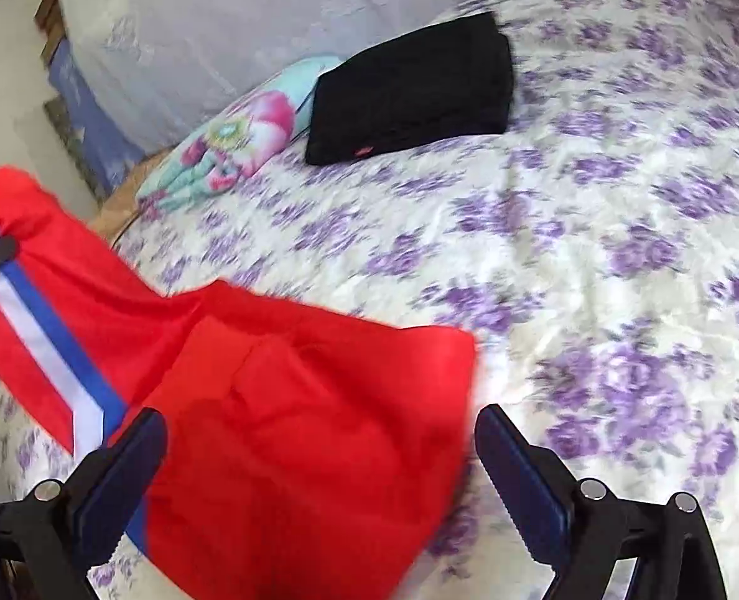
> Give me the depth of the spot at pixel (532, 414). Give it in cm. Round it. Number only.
14
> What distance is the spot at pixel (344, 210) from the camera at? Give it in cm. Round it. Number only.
35
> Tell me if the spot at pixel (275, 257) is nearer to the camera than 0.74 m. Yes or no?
yes
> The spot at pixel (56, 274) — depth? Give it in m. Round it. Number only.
0.20
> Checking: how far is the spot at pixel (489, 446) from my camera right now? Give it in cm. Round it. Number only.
10
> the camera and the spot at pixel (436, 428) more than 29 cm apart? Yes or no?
no
